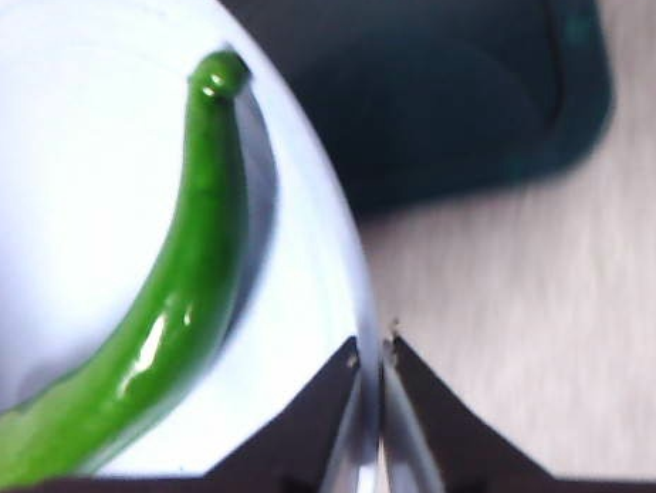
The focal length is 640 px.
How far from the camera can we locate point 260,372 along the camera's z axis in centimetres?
16.0

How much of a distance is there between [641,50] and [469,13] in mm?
52

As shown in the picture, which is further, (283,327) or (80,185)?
(80,185)

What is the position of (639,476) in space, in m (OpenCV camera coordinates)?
(0.094, 0.070, 0.190)

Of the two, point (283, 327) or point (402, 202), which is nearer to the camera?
point (283, 327)

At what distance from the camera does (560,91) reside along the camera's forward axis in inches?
7.22

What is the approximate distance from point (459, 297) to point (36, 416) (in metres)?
0.13

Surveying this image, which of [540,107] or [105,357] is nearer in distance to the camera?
[105,357]

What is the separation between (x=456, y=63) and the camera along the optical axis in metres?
0.20

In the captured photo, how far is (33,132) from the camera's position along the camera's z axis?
6.95 inches

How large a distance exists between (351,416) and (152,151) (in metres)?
0.09

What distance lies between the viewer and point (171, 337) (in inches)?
6.06

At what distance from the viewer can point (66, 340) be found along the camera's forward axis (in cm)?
19.0

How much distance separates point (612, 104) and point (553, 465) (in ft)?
0.38

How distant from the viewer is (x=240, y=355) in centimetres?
16.4

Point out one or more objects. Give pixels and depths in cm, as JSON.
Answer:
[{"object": "pepper", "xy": [144, 330], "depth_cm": 15.5}, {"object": "blue plate", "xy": [37, 105], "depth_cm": 17.3}]

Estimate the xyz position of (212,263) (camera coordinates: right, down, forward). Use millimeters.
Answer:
(-26, 4, 149)

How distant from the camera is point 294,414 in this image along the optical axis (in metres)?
0.10
